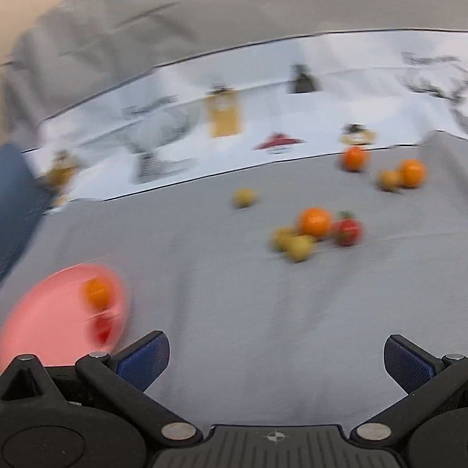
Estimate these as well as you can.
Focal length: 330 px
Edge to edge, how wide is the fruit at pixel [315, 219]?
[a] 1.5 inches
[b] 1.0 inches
[a] 1.5 inches
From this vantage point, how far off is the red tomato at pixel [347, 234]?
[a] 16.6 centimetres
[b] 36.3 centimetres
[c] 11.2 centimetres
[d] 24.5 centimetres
[b] 36.3 centimetres
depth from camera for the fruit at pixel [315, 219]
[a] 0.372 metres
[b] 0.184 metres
[a] 0.372 metres
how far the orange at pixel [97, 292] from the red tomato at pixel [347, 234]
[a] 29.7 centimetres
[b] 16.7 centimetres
[a] 29.7 centimetres
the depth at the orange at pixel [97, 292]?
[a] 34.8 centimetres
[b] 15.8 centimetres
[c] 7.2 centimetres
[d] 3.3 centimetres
[a] 34.8 centimetres
